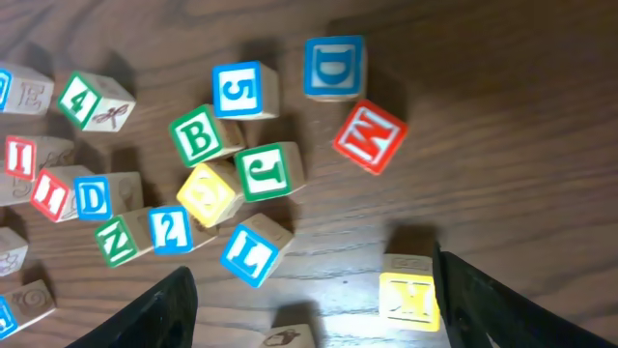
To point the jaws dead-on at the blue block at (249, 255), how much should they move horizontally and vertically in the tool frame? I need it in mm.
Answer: Go 34 mm left and 52 mm down.
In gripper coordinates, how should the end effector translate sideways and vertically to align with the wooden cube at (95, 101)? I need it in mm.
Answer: You'd move 142 mm left and 28 mm up.
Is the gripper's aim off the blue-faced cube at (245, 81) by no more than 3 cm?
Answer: nope
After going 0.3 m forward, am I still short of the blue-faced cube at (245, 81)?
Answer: nope
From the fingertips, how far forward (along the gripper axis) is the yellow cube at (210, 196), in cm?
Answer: Around 10 cm forward.
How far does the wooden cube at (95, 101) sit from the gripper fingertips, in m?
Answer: Something like 0.20 m.
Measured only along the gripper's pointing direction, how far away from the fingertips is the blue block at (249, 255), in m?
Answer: 0.08 m along the approach axis.
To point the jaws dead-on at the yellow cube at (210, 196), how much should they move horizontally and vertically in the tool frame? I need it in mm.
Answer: It's 58 mm left and 21 mm down.
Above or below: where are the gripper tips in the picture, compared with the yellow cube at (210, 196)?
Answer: In the picture, the gripper tips are below the yellow cube at (210, 196).
